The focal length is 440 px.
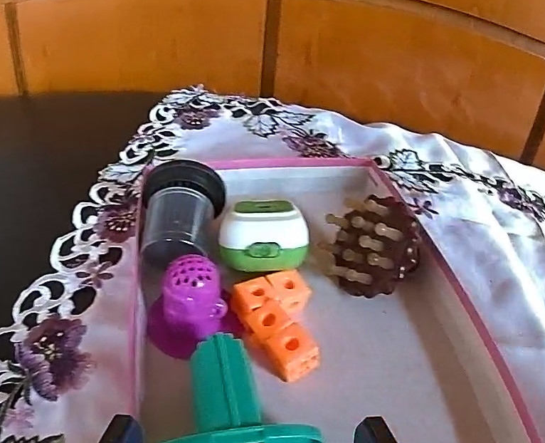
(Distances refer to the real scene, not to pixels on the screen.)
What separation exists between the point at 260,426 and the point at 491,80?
54.2cm

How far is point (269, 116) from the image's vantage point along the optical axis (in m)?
0.489

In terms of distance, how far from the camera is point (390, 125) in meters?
0.517

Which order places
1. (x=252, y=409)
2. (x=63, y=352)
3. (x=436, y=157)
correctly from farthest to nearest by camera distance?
(x=436, y=157) > (x=63, y=352) > (x=252, y=409)

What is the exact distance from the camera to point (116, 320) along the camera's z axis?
247 mm

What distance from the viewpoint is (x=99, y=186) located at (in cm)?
36.6

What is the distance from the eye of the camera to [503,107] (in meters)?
0.534

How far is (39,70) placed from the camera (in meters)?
0.584

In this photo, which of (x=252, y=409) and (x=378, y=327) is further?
(x=378, y=327)

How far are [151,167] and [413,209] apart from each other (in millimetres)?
236

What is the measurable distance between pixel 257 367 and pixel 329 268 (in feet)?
0.277

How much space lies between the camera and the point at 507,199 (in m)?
0.424

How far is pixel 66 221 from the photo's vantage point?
32.6cm

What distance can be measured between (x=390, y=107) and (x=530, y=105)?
0.671 feet

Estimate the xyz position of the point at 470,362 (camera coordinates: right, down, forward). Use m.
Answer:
(0.118, 0.078, 0.230)

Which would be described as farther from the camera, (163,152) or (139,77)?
(139,77)

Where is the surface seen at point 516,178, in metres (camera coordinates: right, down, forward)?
(0.295, -0.065, 0.474)

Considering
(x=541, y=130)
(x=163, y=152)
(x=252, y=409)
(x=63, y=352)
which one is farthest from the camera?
(x=541, y=130)

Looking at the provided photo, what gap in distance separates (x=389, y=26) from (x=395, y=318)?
398 millimetres

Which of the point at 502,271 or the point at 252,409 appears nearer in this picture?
the point at 252,409

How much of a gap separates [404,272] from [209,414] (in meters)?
0.142

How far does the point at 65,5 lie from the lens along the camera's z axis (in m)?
0.522

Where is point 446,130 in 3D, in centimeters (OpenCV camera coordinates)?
(24.0, -13.4, 57.0)
